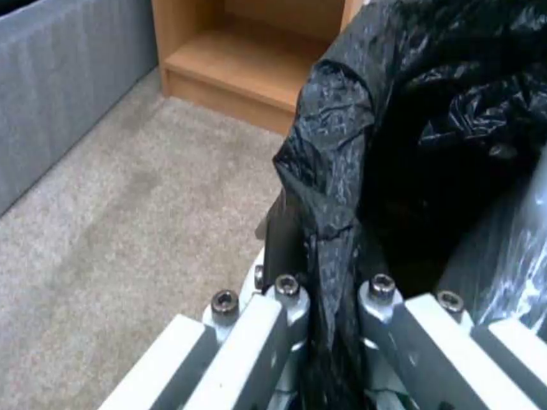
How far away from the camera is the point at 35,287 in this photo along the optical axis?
43.4 cm

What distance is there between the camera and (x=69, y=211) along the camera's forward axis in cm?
51.4

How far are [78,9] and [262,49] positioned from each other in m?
0.386

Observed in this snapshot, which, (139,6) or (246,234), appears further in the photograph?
(139,6)

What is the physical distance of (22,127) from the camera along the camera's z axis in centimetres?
49.1

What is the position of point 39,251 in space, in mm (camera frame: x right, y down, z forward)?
(-345, 52, 467)

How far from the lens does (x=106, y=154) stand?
59.9cm

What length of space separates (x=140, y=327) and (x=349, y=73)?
0.390 m

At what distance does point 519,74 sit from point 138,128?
0.646m

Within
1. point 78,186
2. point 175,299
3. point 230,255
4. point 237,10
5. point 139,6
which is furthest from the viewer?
point 237,10

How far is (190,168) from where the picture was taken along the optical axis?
1.980 ft

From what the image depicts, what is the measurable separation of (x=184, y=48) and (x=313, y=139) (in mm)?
700

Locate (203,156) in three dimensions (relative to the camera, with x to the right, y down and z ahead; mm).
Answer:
(-140, -73, 630)

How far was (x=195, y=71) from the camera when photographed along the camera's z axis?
2.250 ft

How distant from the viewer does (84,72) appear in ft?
1.919

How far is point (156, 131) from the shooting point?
0.657 metres

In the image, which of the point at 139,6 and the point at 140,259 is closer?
the point at 140,259

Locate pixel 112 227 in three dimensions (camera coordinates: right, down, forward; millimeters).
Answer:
(-258, 27, 505)

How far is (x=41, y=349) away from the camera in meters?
0.389

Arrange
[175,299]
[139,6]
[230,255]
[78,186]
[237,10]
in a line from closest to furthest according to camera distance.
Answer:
[175,299] < [230,255] < [78,186] < [139,6] < [237,10]

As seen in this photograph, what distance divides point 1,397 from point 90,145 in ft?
1.167

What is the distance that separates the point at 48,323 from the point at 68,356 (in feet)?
0.167

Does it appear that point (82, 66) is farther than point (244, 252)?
Yes
